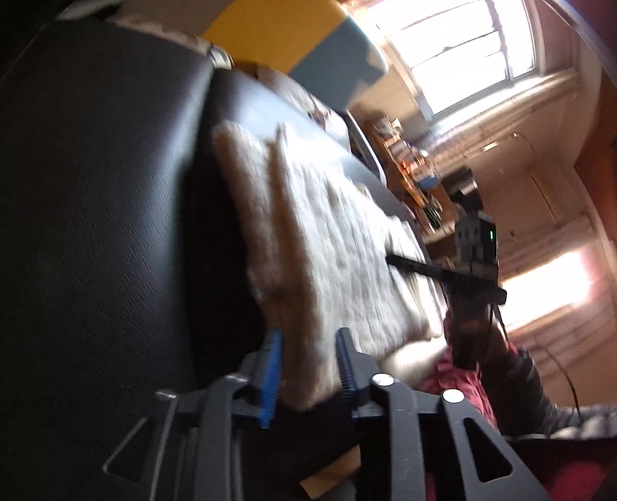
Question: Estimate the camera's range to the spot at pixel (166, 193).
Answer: 14.8 centimeters.

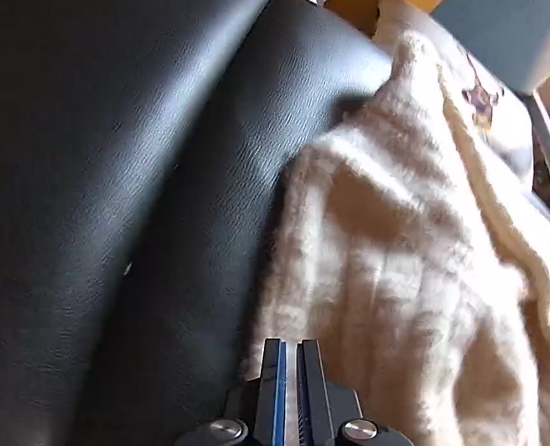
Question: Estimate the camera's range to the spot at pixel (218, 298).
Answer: 16.6 centimeters.

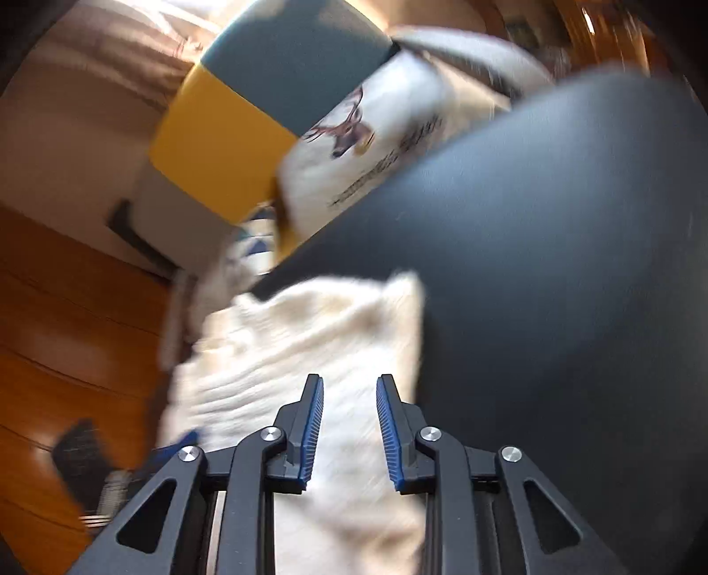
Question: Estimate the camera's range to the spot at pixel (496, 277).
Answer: 13.7 centimeters.

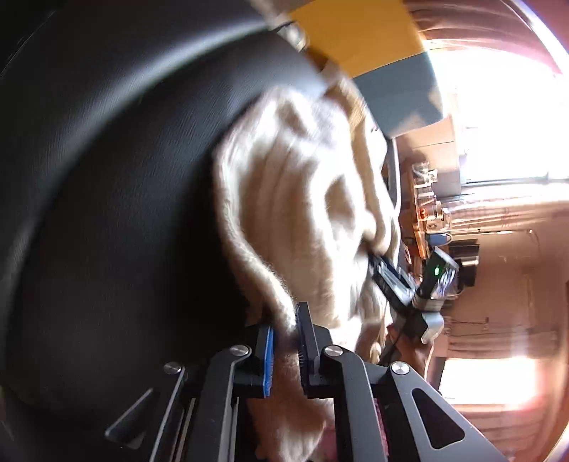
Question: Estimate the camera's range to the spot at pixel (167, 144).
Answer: 13.2 centimeters.

